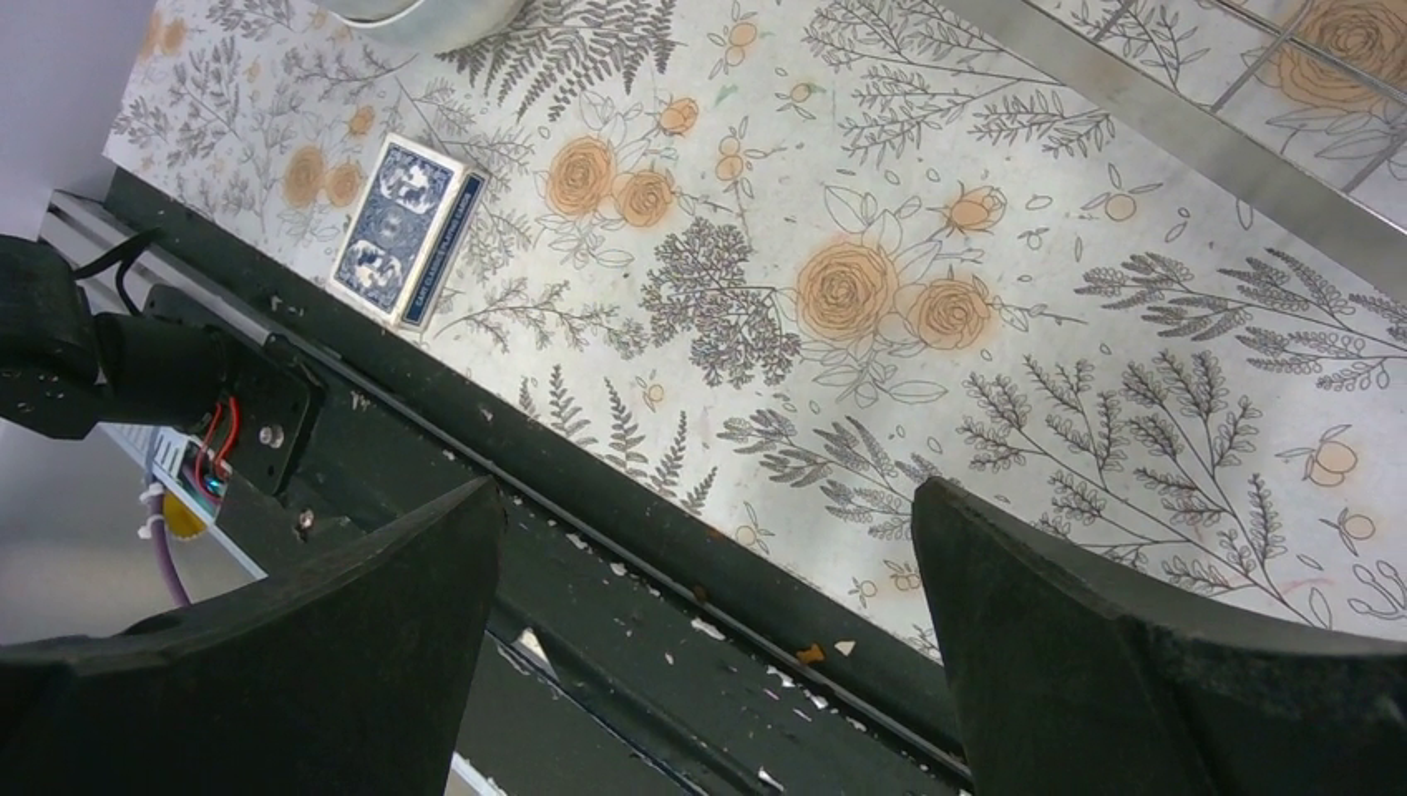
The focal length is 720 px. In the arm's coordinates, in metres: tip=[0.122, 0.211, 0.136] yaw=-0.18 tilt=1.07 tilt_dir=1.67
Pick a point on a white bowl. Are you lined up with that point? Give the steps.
White bowl: at (432, 37)
Where the gripper would land if it went straight down: (871, 496)
Gap right in the picture: about -0.199 m
Gap up in the picture: about 0.223 m
Picture right, in the arm's axes = (cos(yaw), sin(yaw)) = (cos(-0.18), sin(-0.18)) = (0.984, -0.179)
Picture up, in the arm's axes = (-sin(yaw), cos(yaw)) = (0.179, 0.984)
Move = gap right * picture right + gap up * picture up = -0.199 * (0.984, -0.179) + 0.223 * (0.179, 0.984) = (-0.156, 0.255) m
Target = tip + move = (0.122, 0.211) + (-0.156, 0.255) = (-0.034, 0.466) m
Distance to move = sqrt((-0.156)^2 + 0.255^2) = 0.299 m
Lined up (within 0.02 m)? 0.299 >= 0.02, so no
